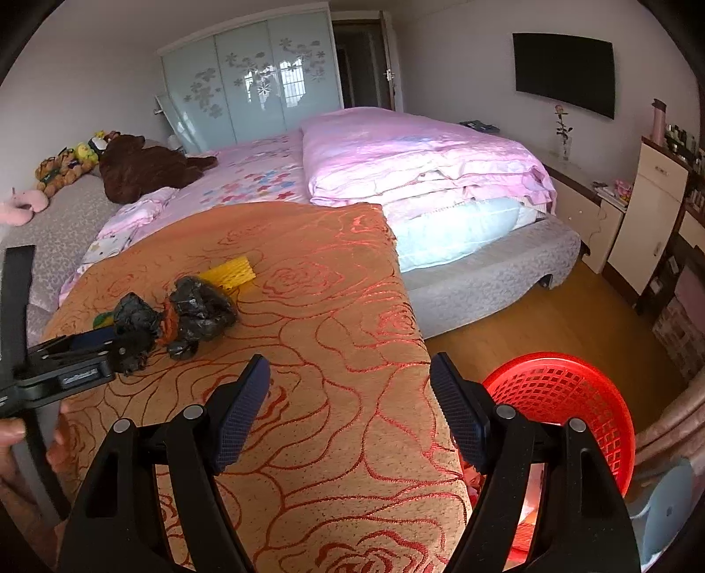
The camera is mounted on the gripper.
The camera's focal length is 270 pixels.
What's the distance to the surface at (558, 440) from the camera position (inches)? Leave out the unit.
2.2

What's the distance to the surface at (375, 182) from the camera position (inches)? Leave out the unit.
25.4

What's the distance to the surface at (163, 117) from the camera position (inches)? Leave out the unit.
83.3

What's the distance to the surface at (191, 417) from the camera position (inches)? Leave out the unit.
2.6

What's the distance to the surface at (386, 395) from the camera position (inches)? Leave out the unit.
6.7

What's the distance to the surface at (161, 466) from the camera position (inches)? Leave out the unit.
5.1

